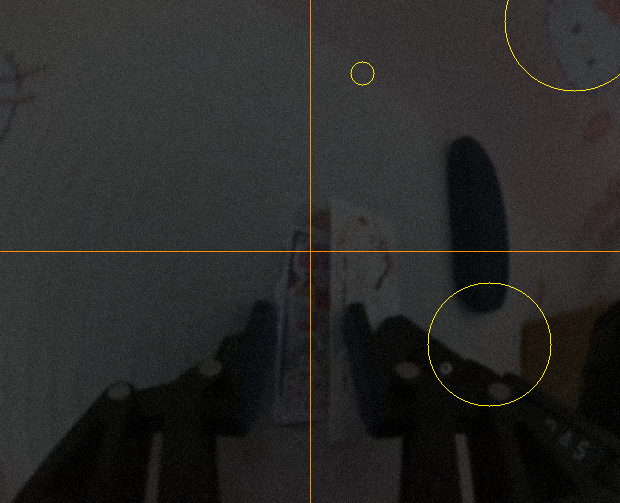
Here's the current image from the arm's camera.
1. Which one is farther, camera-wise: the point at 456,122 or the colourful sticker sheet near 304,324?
the point at 456,122
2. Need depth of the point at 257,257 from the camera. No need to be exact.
13 cm
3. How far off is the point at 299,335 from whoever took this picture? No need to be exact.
13 cm
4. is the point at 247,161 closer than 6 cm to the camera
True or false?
false
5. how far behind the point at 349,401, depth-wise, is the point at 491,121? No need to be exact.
15 cm
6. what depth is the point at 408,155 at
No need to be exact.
21 cm
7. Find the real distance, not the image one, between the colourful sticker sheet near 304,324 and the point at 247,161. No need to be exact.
8 cm
